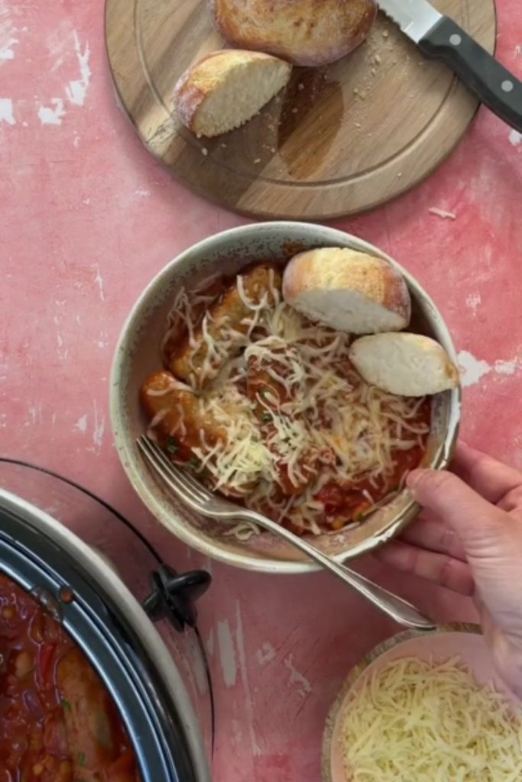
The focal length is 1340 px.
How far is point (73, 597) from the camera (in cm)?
60.6
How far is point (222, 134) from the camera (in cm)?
74.9
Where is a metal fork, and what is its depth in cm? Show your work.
Pixel: (237, 512)
Edges: (136, 442), (434, 627)
Size in the image = √((434 − 136)² + (627 − 442)²) = 351 px
Physical size ≈ 18.6 cm
Depth = focal length × physical size ÷ size in the image = 1340 × 18.6 ÷ 351 = 71.0 cm
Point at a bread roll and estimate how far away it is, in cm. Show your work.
Pixel: (347, 291)
Edges: (284, 272), (410, 308)
Size in the image = √((410 − 284)² + (308 − 272)²) = 131 px
Physical size ≈ 6.7 cm
Depth = focal length × physical size ÷ size in the image = 1340 × 6.7 ÷ 131 = 68.5 cm
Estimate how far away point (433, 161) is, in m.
0.760
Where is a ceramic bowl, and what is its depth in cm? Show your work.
Pixel: (148, 360)
Edges: (195, 246), (315, 569)
Size in the image = √((315 − 195)² + (569 − 246)²) = 345 px
Physical size ≈ 18.2 cm
Depth = focal length × physical size ÷ size in the image = 1340 × 18.2 ÷ 345 = 70.7 cm
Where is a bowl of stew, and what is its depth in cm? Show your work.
Pixel: (247, 419)
Edges: (160, 273), (380, 544)
Size in the image = √((380 − 160)² + (544 − 273)²) = 349 px
Physical size ≈ 18.5 cm
Depth = focal length × physical size ÷ size in the image = 1340 × 18.5 ÷ 349 = 71.0 cm
